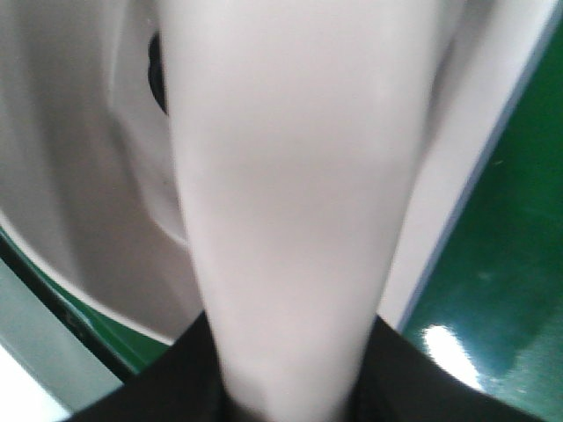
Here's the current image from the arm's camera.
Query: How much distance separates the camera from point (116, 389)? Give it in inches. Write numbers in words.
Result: three inches
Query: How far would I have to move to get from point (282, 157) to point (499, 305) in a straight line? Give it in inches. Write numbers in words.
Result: six inches
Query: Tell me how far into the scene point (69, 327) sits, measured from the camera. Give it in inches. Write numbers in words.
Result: nine inches
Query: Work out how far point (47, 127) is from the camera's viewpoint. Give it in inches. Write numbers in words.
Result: six inches
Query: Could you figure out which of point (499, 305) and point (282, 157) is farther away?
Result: point (499, 305)
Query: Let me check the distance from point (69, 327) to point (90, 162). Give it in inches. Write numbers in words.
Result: five inches
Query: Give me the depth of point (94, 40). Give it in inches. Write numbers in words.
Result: six inches
